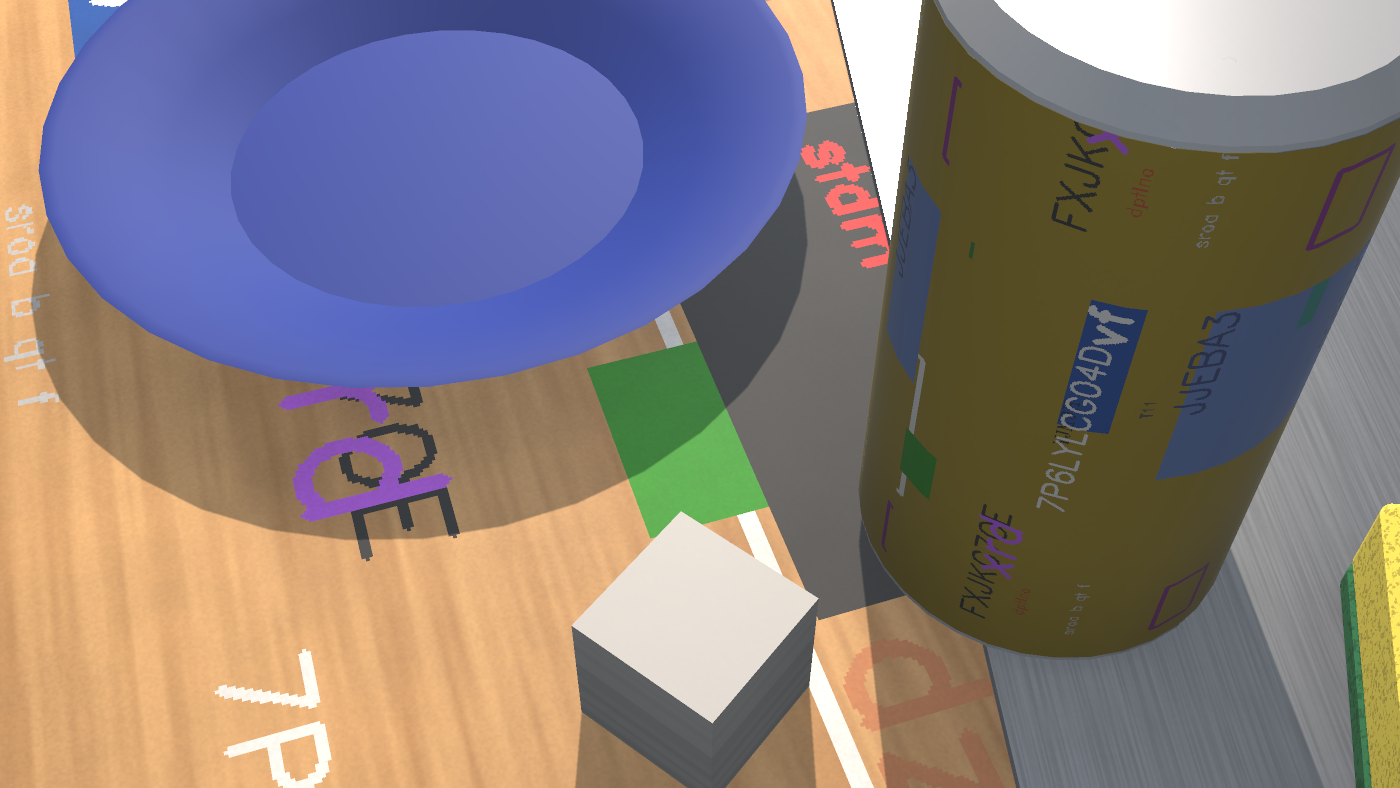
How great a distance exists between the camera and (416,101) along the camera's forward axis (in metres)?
0.36

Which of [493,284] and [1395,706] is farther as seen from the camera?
[493,284]

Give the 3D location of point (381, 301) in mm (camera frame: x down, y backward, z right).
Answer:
(-19, -323, -65)

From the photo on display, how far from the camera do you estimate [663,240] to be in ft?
1.06

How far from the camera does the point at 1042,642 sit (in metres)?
0.26

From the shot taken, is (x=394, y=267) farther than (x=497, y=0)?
No

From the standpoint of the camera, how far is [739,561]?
25.4 centimetres

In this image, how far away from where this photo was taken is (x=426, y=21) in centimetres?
38.1

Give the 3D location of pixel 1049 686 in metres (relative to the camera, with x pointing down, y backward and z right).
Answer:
(0.050, -0.268, 0.059)

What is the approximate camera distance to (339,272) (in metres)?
0.33

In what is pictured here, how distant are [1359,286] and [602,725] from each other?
18.3 cm

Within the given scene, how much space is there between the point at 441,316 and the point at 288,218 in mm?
48

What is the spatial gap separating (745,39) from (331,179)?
97 millimetres

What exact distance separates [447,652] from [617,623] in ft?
0.14

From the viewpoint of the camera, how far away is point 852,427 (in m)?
0.31

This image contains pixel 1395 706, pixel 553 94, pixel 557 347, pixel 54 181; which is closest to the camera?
pixel 1395 706

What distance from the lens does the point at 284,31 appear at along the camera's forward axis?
372mm
